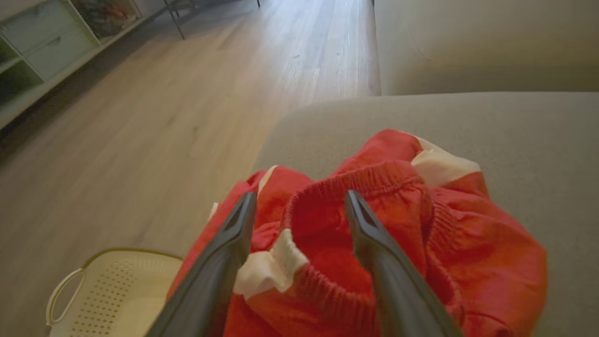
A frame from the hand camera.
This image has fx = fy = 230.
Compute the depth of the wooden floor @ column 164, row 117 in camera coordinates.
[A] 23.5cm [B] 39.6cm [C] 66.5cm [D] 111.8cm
D
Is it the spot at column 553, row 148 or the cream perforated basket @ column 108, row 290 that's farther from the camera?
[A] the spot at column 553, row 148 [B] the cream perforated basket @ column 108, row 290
B
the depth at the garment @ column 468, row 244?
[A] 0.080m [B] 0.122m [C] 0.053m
B
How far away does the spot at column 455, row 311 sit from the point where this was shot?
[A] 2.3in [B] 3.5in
B
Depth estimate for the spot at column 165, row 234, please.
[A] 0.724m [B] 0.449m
A
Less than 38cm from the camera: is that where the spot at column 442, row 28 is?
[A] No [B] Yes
A
